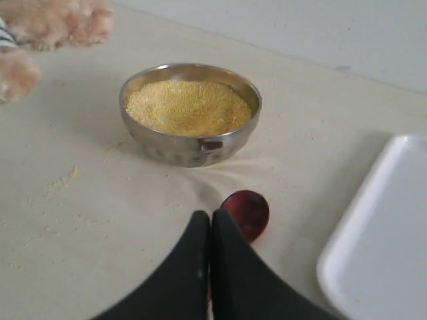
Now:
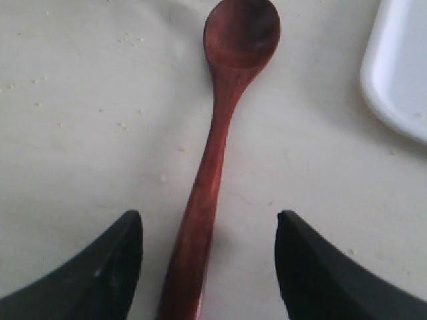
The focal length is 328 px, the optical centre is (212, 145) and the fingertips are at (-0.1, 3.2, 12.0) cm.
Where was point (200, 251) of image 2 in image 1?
out of view
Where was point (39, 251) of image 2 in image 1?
out of view
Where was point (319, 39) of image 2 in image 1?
[297, 228]
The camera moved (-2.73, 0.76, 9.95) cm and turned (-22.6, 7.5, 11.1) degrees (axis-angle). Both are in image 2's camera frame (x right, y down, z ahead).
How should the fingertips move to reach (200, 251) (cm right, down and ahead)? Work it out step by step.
Match in image 1: out of view, so can't triangulate
Depth: about 13.4 cm
Right of the camera = (x - centre x) * depth / focal length = (200 - 212) * 13.4 / 328 = -0.5 cm
Down from the camera = (y - centre y) * depth / focal length = (251 - 145) * 13.4 / 328 = 4.3 cm
From the fingertips = (right, down, depth) - fingertips = (-0.5, 4.3, 13.4) - (-0.1, 3.2, 12.0) = (-0.4, 1.1, 1.4) cm
Would closing now pinch that exact spot? maybe
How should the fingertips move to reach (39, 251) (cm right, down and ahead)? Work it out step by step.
Match in image 1: out of view, so can't triangulate
Depth: about 13.3 cm
Right of the camera: about -6.9 cm
Down from the camera: about 4.2 cm
From the fingertips = (right, down, depth) - fingertips = (-6.9, 4.2, 13.3) - (-0.1, 3.2, 12.0) = (-6.8, 1.0, 1.3) cm
Would closing now pinch that exact spot? no
